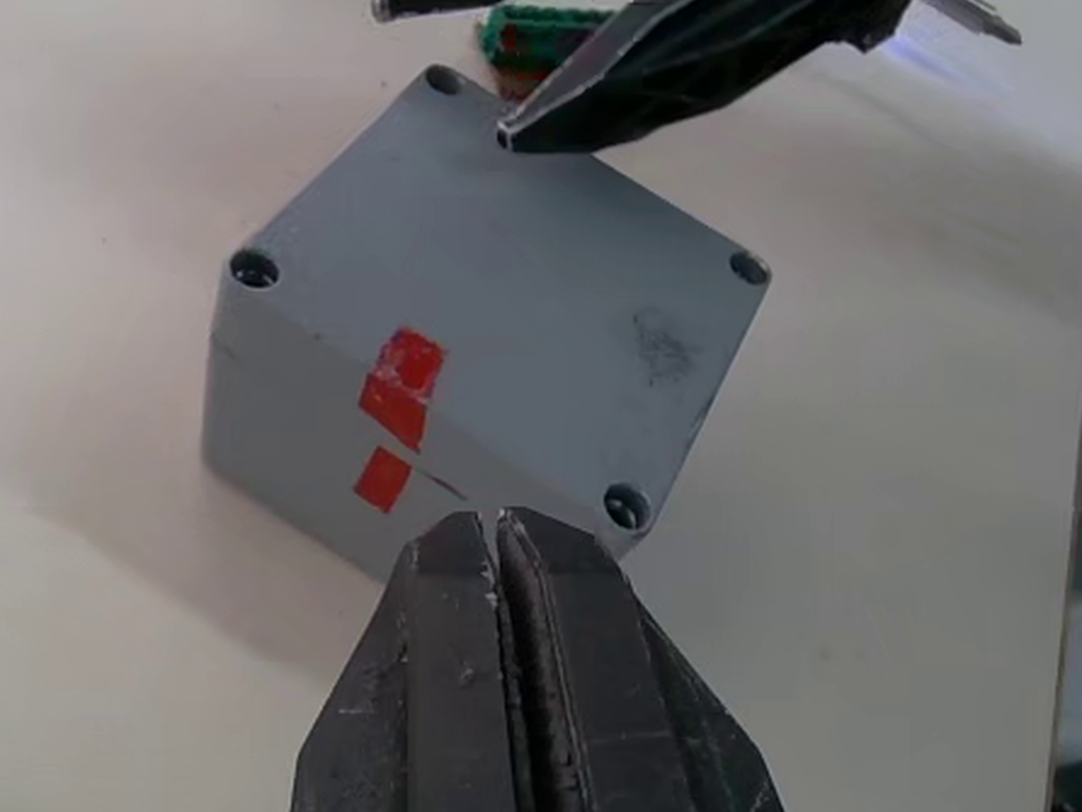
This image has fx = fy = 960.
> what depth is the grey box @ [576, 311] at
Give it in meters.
0.162 m, roughly.
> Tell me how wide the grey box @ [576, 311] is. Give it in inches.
Looks like 3.0 in.
